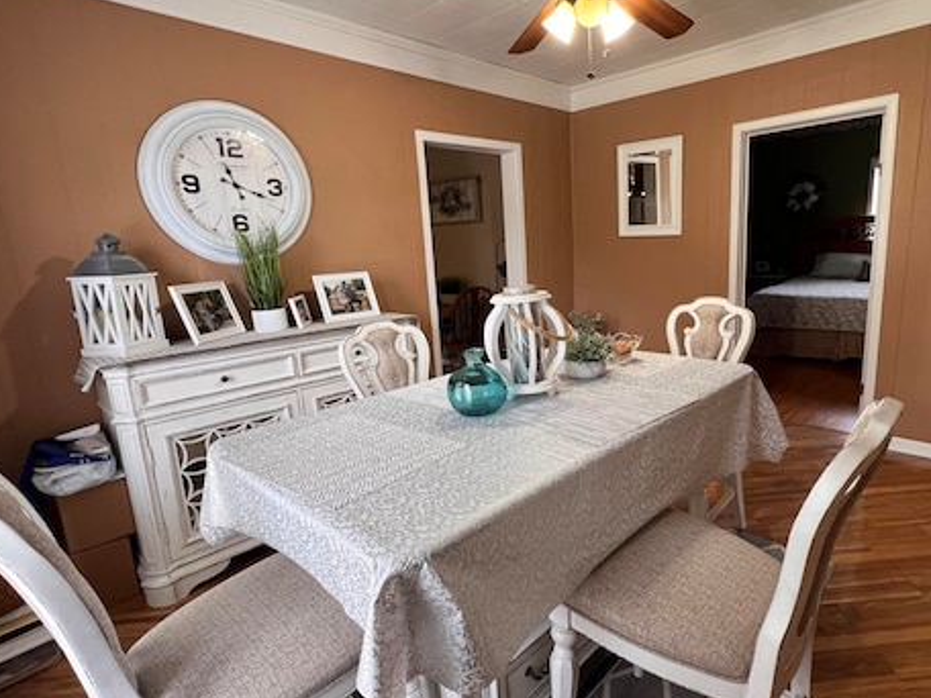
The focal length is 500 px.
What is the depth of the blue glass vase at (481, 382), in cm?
143.7
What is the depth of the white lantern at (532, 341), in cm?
156.0
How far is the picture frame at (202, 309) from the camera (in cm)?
220.3
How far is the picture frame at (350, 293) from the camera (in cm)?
267.2
